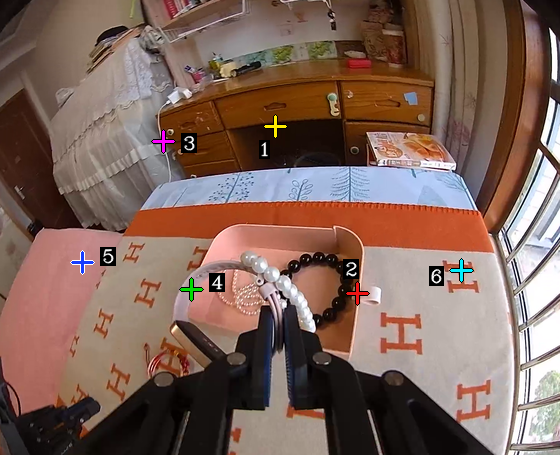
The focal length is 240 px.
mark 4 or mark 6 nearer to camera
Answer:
Mark 4.
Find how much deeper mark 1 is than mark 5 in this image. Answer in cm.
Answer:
44.0 cm.
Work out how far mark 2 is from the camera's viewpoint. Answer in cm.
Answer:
20.0 cm.
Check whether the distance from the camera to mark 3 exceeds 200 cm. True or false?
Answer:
False.
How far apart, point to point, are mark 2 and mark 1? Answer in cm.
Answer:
104.3 cm.
